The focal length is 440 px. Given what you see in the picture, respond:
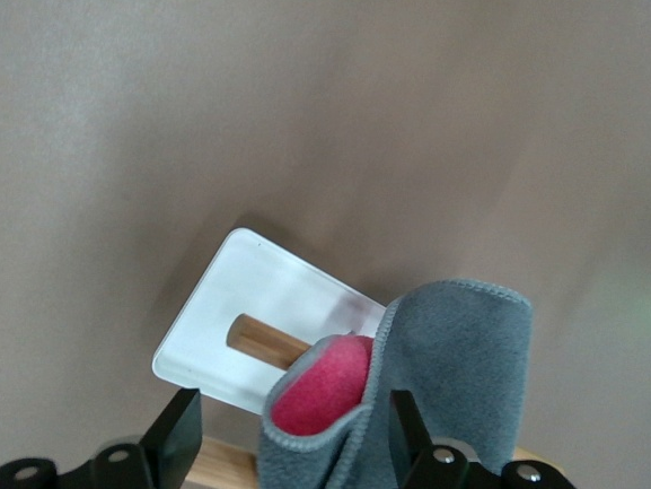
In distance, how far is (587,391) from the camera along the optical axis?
424mm

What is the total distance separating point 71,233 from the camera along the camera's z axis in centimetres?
23.5

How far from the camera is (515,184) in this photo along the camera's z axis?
13.14 inches

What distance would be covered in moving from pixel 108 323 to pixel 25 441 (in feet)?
0.273

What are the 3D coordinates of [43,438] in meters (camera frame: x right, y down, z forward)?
(-0.166, 0.114, 0.255)

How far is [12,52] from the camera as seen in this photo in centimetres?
20.8

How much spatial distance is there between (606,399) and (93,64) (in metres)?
0.519

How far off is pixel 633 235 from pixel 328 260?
0.974ft

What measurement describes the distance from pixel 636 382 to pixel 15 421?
0.539 metres

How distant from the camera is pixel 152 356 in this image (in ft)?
0.871

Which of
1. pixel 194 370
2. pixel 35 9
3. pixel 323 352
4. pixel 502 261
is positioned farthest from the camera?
pixel 502 261

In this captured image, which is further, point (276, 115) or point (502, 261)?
point (502, 261)

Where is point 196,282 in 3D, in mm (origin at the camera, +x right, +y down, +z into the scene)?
(-78, 23, 265)

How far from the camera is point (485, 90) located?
1.001 ft

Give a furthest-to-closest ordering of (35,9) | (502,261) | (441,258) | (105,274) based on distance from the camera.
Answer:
(502,261) → (441,258) → (105,274) → (35,9)

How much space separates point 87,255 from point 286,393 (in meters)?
0.150

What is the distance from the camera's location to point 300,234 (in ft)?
0.923

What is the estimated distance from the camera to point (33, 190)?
224mm

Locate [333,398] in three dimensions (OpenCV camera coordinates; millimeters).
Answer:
(3, 57, 163)

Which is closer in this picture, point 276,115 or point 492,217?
point 276,115

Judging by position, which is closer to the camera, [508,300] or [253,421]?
[508,300]

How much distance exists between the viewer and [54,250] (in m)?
0.234

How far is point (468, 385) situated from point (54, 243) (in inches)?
8.66
